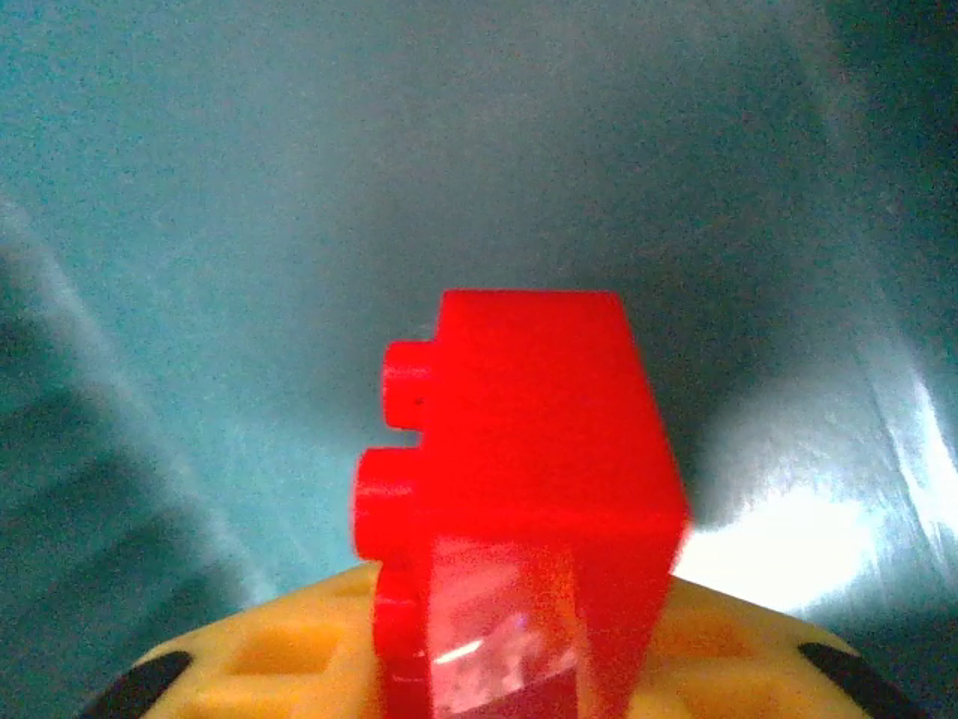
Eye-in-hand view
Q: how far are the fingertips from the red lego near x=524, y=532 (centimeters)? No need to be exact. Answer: 6 centimeters.
